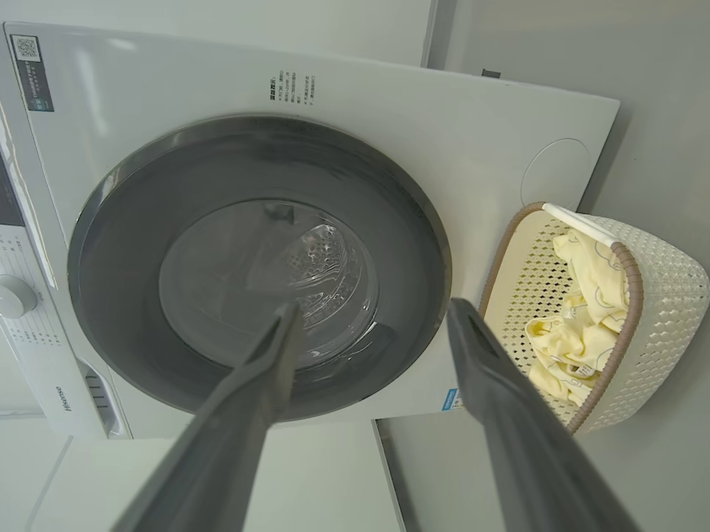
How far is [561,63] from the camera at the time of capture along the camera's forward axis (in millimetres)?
585

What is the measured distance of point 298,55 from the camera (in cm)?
36.1

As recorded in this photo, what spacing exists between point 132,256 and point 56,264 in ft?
0.313

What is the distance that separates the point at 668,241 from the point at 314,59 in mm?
456

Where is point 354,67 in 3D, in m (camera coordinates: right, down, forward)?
(0.000, -0.204, 0.375)

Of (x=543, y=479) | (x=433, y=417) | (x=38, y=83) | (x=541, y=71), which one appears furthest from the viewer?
(x=433, y=417)

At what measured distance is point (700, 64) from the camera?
0.374 meters

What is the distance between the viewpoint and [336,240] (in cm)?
52.2

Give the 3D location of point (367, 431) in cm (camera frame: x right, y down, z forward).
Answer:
(4.6, 63.0, 139.4)

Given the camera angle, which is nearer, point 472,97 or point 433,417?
point 472,97

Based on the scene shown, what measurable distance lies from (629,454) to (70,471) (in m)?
1.557

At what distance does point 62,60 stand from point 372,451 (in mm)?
1365

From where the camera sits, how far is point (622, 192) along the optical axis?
476mm

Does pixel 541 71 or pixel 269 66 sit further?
pixel 541 71

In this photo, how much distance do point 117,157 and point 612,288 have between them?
555mm

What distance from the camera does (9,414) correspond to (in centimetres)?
136.1

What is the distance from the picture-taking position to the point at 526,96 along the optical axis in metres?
0.419

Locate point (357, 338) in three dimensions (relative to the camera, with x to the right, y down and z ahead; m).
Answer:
(0.004, 0.115, 0.575)

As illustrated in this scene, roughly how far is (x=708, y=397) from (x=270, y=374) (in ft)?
1.672

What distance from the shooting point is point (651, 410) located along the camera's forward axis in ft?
1.412

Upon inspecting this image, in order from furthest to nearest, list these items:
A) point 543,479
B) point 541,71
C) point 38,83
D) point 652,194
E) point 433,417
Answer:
point 433,417
point 541,71
point 652,194
point 38,83
point 543,479

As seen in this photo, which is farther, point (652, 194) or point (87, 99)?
point (652, 194)

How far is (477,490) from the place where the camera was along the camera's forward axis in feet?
2.760
